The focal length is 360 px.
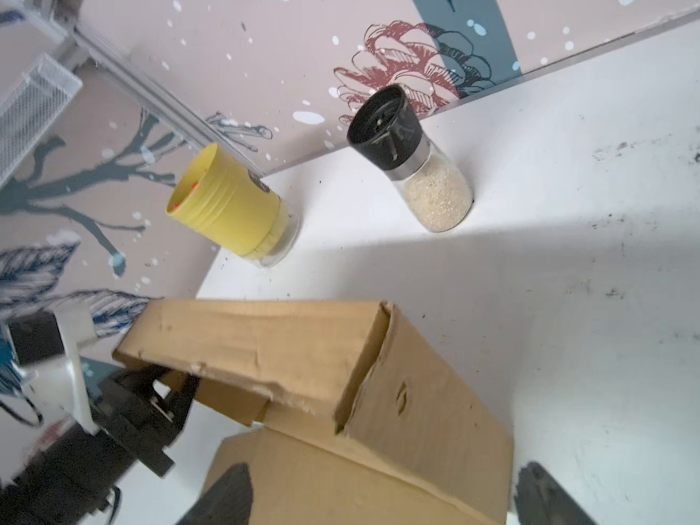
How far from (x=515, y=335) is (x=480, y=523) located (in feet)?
0.400

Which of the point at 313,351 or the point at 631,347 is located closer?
the point at 313,351

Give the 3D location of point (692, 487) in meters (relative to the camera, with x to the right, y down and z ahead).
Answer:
(0.176, 0.108, 0.163)

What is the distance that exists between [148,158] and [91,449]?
2.013 ft

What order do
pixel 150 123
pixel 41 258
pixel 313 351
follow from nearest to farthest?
pixel 313 351 → pixel 41 258 → pixel 150 123

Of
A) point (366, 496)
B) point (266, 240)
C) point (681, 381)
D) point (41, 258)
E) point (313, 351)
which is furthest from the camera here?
point (41, 258)

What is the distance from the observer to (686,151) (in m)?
0.239

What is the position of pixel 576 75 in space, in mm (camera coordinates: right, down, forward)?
(228, -176, 344)

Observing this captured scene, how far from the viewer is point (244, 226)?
530 mm

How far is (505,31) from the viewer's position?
403 mm

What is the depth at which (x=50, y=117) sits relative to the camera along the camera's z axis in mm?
613

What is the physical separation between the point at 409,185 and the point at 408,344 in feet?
0.692

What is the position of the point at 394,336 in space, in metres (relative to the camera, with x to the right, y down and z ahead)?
(0.018, 0.028, 0.140)

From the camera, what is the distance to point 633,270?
0.746 ft

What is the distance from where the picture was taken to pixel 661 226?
22.8cm

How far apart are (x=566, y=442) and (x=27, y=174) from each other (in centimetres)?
83.6

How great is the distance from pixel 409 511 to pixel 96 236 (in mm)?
716

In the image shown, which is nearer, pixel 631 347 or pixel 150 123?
pixel 631 347

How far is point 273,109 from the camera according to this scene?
2.250 feet

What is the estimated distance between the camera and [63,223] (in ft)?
2.241

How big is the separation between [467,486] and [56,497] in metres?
0.289

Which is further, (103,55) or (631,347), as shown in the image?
(103,55)

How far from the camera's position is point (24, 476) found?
27.9 centimetres
